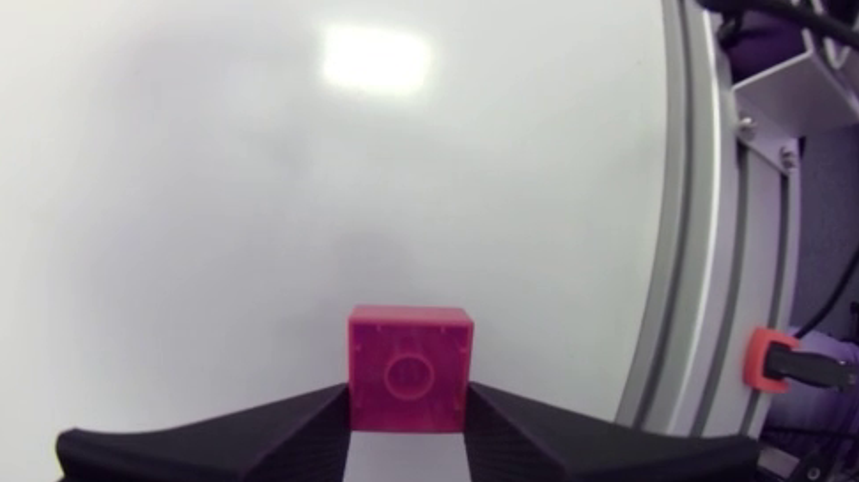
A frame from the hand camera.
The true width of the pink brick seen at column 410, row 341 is 1.2 inches.
